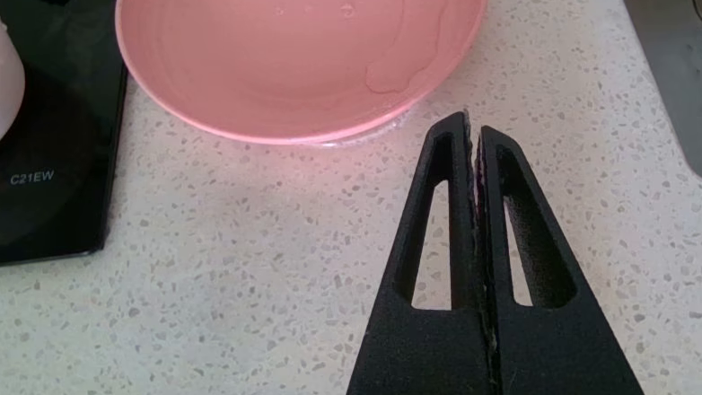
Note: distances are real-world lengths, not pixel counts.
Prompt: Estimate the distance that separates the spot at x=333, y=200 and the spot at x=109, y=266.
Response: 116 mm

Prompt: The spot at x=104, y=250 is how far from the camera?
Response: 313 mm

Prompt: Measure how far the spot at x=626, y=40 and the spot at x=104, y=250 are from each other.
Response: 300 mm

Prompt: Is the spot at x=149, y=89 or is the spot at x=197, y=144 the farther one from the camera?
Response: the spot at x=197, y=144

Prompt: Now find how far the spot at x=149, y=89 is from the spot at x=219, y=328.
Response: 117 mm

